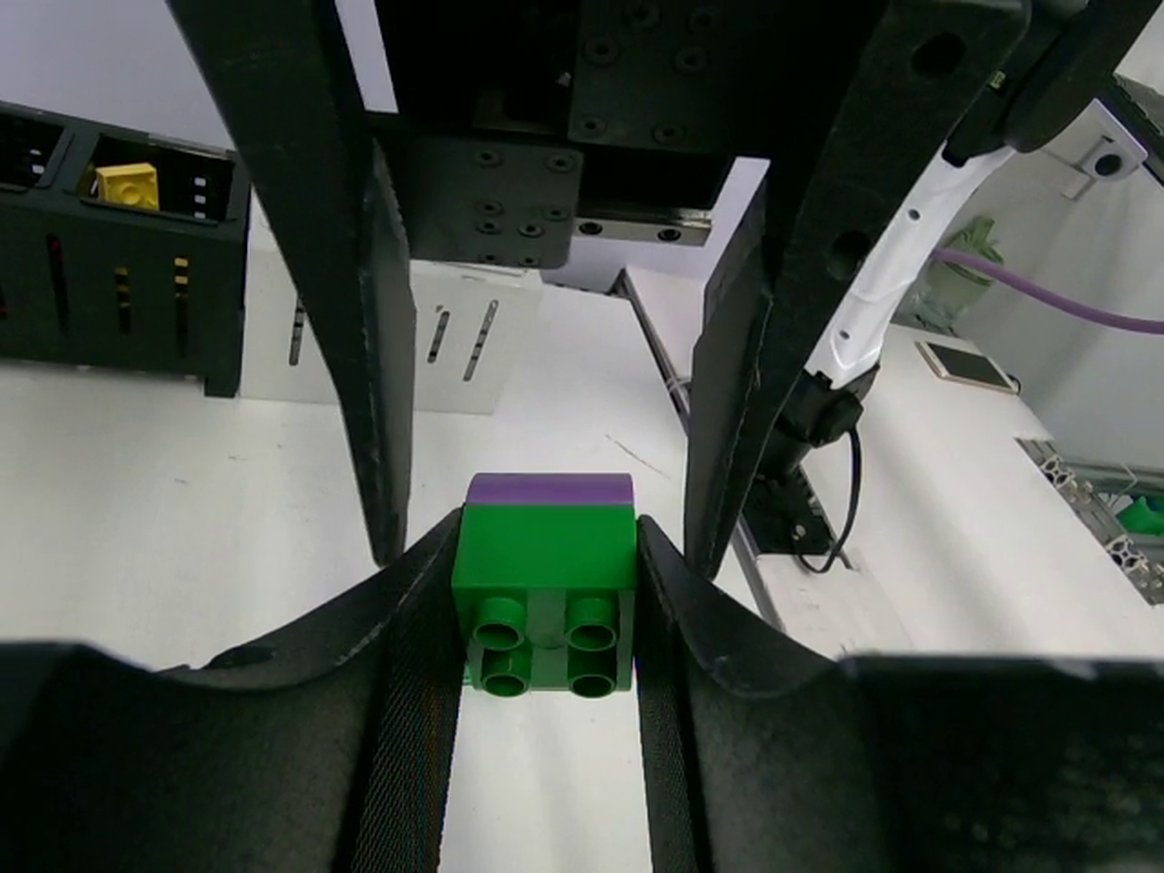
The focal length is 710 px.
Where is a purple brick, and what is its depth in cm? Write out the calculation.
Pixel: (551, 488)
Opposite edges: (470, 489), (632, 489)
Apparent size = 632 − 470 = 162 px
Physical size ≈ 3.1 cm
Depth = focal length × physical size / apparent size = 710 × 3.1 / 162 = 13.6 cm
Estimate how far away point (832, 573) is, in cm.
59.3
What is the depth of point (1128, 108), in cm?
64.1
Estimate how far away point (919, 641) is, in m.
0.59
